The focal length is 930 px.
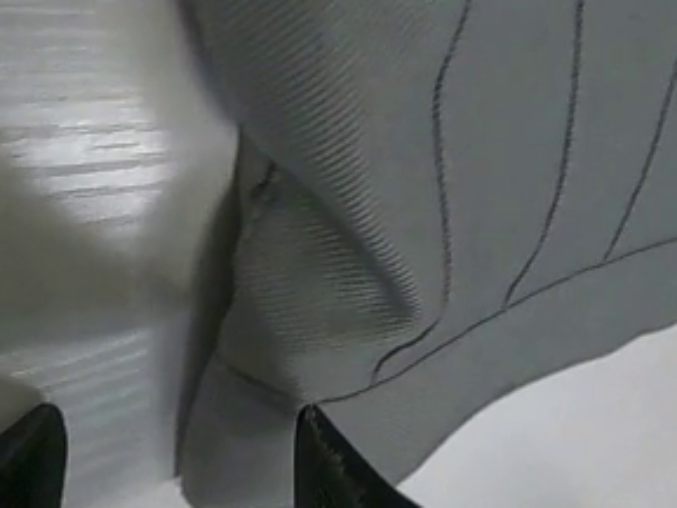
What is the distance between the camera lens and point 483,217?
0.166m

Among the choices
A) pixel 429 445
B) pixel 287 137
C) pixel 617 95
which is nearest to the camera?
pixel 287 137

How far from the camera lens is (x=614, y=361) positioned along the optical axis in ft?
1.042

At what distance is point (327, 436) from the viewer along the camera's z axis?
5.09 inches

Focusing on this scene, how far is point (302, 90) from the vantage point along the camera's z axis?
121 millimetres

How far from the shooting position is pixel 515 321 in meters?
0.210

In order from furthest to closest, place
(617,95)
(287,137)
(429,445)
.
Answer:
1. (429,445)
2. (617,95)
3. (287,137)

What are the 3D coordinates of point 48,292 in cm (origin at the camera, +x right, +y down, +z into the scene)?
(-4.2, 0.6, 13.1)

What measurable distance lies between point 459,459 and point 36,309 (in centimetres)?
16.6

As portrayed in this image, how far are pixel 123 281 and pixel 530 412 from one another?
179 mm

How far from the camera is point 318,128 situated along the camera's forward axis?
12.4cm

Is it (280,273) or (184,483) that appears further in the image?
(184,483)

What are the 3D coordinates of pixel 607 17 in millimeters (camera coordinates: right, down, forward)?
(46, -41, 172)

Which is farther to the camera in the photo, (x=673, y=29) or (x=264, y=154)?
(x=673, y=29)

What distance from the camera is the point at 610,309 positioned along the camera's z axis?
250 millimetres

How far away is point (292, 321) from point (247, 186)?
2.2 cm

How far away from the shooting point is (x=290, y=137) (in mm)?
126

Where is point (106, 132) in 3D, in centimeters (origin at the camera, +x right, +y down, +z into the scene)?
(-3.2, -1.7, 12.5)

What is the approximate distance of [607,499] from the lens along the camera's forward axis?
15.77 inches

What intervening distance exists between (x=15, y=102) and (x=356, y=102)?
0.144 ft

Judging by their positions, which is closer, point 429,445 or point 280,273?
point 280,273

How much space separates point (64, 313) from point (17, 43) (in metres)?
0.043

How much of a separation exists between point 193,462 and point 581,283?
0.341ft
